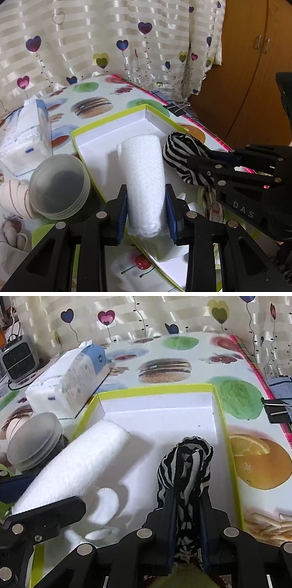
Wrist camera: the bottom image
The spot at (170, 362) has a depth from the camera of 13.4 inches.
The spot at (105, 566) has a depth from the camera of 2.6 inches.
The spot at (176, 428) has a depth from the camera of 8.4 inches.
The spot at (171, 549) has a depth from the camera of 2.8 inches.
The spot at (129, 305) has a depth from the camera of 18.1 inches.
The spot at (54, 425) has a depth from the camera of 6.7 inches.
